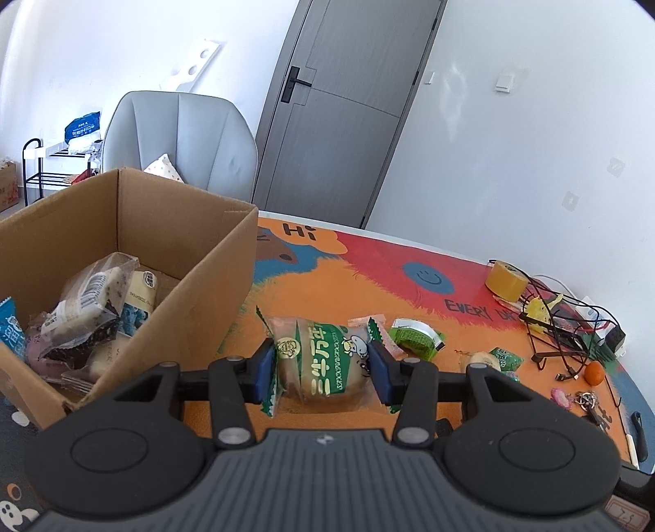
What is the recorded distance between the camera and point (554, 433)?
1.91 inches

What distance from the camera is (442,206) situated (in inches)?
50.71

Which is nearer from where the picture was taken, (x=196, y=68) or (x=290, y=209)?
(x=196, y=68)

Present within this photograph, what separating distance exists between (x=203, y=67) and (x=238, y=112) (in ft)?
2.939

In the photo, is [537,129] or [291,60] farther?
[291,60]

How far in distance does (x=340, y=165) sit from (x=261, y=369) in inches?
72.73

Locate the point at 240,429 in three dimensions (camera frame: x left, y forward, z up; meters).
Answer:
(0.019, 0.062, -0.036)

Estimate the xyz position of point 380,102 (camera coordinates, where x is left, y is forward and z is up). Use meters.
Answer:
(-0.343, 1.615, 1.035)

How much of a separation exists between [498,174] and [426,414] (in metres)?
1.165

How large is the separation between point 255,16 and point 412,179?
4.254 ft

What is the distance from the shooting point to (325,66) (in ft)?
4.733

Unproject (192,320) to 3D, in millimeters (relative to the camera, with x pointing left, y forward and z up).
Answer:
(67, 145, -23)

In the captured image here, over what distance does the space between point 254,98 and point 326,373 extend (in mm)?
1746

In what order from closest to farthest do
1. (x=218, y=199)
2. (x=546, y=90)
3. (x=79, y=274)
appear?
(x=79, y=274), (x=218, y=199), (x=546, y=90)

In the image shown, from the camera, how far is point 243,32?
48.91 inches

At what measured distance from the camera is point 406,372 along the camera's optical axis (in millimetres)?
101

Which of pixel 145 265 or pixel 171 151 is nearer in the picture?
pixel 145 265

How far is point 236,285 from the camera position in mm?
211

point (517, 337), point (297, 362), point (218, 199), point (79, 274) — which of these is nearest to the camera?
point (297, 362)

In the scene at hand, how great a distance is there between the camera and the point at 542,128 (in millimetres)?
747

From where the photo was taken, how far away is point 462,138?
117.6 centimetres

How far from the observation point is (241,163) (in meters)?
0.802
